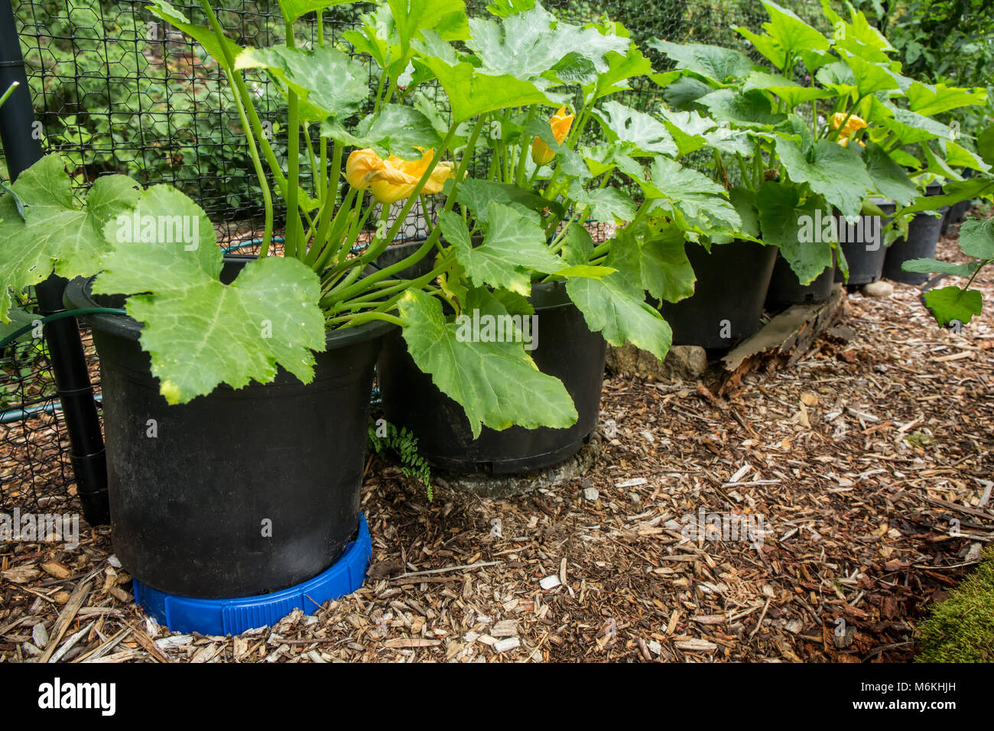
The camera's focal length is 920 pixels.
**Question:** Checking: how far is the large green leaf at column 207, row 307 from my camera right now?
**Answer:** From the lens, the large green leaf at column 207, row 307 is about 3.3 ft away.

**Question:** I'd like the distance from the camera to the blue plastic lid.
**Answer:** The estimated depth of the blue plastic lid from the camera is 4.4 ft.

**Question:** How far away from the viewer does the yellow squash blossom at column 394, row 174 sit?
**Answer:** The z-distance from the camera to the yellow squash blossom at column 394, row 174 is 4.0 ft.

